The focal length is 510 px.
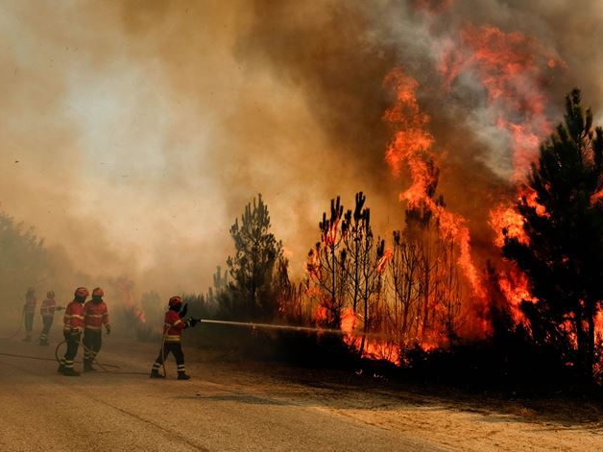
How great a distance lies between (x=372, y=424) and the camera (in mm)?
8178

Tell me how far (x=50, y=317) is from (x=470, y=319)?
16825mm

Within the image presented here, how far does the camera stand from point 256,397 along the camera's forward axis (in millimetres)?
10184

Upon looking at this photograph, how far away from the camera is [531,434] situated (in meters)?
8.31

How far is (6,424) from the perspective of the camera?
7.01 meters

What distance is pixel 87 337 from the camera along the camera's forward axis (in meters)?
13.8

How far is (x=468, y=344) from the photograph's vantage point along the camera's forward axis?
46.1 feet

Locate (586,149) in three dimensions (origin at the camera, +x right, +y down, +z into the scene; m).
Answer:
(8.02, -2.16, 14.69)

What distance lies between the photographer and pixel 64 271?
53653 millimetres

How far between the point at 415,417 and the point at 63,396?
20.9 ft

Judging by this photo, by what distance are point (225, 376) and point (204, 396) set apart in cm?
378

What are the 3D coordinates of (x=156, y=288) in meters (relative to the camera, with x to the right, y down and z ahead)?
(-16.18, 7.00, 57.12)

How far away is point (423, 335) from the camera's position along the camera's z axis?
57.6 ft

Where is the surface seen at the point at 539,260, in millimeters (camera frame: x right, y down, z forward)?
(6177, 902, 13522)

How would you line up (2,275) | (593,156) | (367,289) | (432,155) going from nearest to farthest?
(593,156) < (367,289) < (432,155) < (2,275)

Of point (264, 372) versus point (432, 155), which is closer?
point (264, 372)

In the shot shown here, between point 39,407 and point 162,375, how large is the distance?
15.2 feet

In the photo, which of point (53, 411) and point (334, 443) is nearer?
point (334, 443)

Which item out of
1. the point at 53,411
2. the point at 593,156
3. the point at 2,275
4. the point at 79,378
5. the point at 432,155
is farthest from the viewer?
the point at 2,275

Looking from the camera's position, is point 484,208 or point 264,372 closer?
point 264,372

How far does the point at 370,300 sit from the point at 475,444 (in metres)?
11.2

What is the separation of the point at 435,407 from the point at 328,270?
372 inches

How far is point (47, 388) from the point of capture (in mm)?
10159
